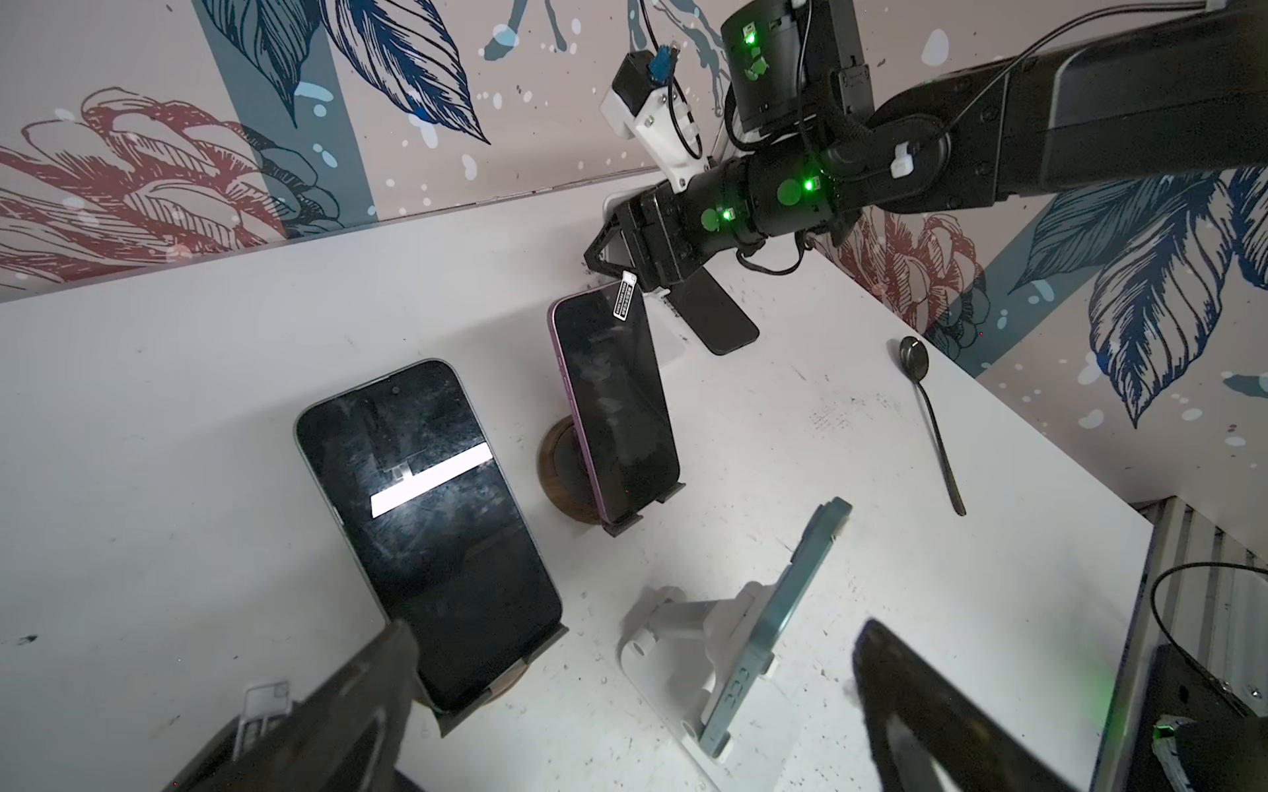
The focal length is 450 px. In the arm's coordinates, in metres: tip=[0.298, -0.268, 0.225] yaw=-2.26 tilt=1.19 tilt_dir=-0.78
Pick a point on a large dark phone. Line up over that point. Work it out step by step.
Large dark phone: at (393, 447)
Where the gripper would land: (544, 742)
Gap right in the picture: about -0.089 m
Gap up in the picture: about 0.092 m
Picture right, in the arm's axes = (cos(yaw), sin(yaw)) = (cos(-2.26), sin(-2.26)) = (-0.636, -0.772)
Picture up, in the arm's axes = (-sin(yaw), cos(yaw)) = (0.772, -0.636)
Move = gap right * picture right + gap up * picture up = -0.089 * (-0.636, -0.772) + 0.092 * (0.772, -0.636) = (0.128, 0.010) m
Target = tip + move = (0.298, -0.268) + (0.128, 0.010) = (0.426, -0.258) m
Length of the move = sqrt(0.128^2 + 0.010^2) = 0.128 m
Lined up already (within 0.02 m)? 0.128 >= 0.02, so no
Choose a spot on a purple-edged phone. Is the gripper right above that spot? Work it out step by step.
Purple-edged phone: at (601, 331)
Where the gripper would land: (544, 742)
Gap right in the picture: about 0.004 m
Gap up in the picture: about 0.187 m
Picture right, in the arm's axes = (cos(yaw), sin(yaw)) = (cos(-2.26), sin(-2.26)) = (-0.636, -0.772)
Picture up, in the arm's axes = (-sin(yaw), cos(yaw)) = (0.772, -0.636)
Move = gap right * picture right + gap up * picture up = 0.004 * (-0.636, -0.772) + 0.187 * (0.772, -0.636) = (0.142, -0.122) m
Target = tip + move = (0.298, -0.268) + (0.142, -0.122) = (0.440, -0.390) m
Length of the move = sqrt(0.142^2 + (-0.122)^2) = 0.187 m
Lined up (within 0.02 m)? 0.187 >= 0.02, so no
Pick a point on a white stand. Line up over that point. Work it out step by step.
White stand: at (684, 628)
Where the gripper would land: (544, 742)
Gap right in the picture: about 0.067 m
Gap up in the picture: about 0.043 m
Picture right, in the arm's axes = (cos(yaw), sin(yaw)) = (cos(-2.26), sin(-2.26)) = (-0.636, -0.772)
Picture up, in the arm's axes = (-sin(yaw), cos(yaw)) = (0.772, -0.636)
Move = gap right * picture right + gap up * picture up = 0.067 * (-0.636, -0.772) + 0.043 * (0.772, -0.636) = (-0.009, -0.079) m
Target = tip + move = (0.298, -0.268) + (-0.009, -0.079) = (0.289, -0.347) m
Length of the move = sqrt((-0.009)^2 + (-0.079)^2) = 0.080 m
Lined up already (within 0.02 m)? 0.080 >= 0.02, so no
